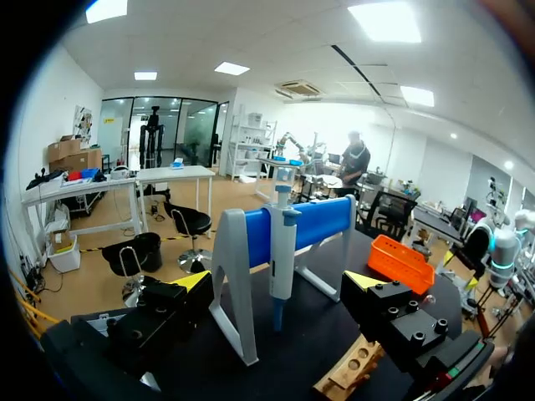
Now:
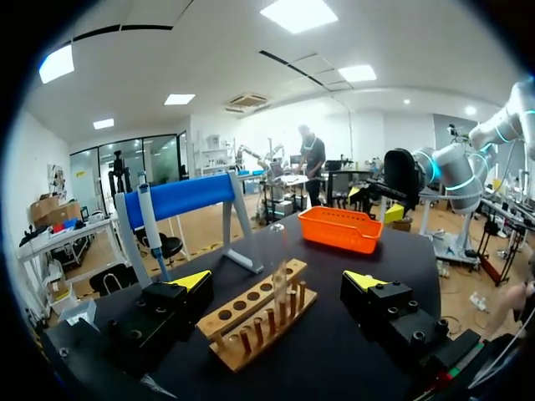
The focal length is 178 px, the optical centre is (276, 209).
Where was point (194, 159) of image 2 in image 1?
[231, 131]
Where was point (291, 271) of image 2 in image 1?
hidden
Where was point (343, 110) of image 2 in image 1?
[390, 124]
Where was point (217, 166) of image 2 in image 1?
[253, 145]
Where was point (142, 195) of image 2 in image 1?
[284, 228]
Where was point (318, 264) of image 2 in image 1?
hidden
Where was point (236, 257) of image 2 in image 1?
[313, 279]
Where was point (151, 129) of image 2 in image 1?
[193, 92]
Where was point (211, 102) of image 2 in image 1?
[262, 80]
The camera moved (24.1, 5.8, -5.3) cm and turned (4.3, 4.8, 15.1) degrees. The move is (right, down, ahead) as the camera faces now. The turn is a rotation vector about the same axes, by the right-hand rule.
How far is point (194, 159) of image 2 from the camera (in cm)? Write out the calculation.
Same point in image 1: (231, 131)
Lens distortion: too large to triangulate
Estimated depth ≈ 437.4 cm
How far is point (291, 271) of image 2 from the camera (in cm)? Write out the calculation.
Same point in image 1: hidden, so can't triangulate
Estimated depth ≈ 33.6 cm
